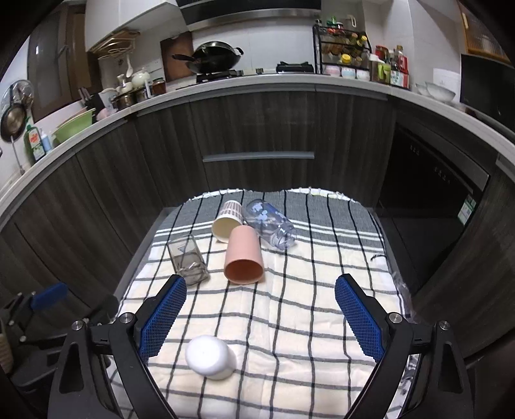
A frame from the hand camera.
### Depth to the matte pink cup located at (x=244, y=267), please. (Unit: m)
about 0.384 metres

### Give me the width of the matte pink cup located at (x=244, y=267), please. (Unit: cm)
about 6.3 centimetres

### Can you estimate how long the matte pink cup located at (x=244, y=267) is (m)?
about 0.118 metres

